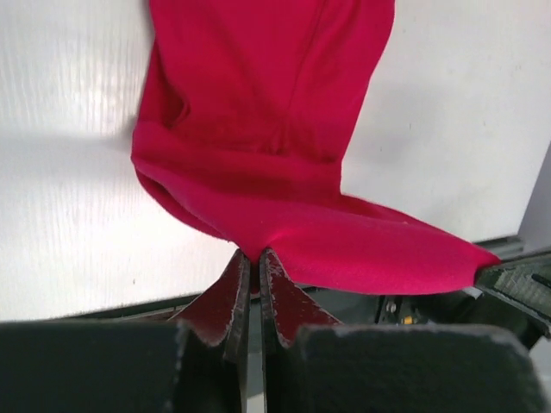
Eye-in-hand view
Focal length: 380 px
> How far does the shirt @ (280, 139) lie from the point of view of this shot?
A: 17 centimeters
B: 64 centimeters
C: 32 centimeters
C
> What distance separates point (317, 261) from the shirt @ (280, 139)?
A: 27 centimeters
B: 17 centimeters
B
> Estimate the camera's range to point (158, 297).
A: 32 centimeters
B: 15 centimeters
A
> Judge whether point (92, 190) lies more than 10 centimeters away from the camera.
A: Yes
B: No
A
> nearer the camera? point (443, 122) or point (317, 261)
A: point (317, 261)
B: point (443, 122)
A
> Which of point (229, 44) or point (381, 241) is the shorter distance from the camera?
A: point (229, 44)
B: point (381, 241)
B
